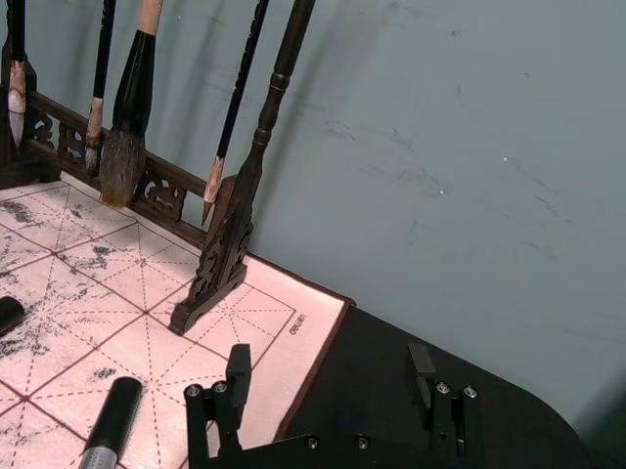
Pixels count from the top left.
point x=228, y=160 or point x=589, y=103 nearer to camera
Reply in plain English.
Point x=589, y=103 is closer.

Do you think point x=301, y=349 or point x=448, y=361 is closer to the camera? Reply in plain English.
Closer: point x=301, y=349

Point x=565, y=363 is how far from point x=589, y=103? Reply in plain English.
I get 0.257m.

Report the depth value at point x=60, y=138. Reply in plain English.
0.347m or so.

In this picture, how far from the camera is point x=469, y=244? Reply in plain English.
Maybe 0.382m.

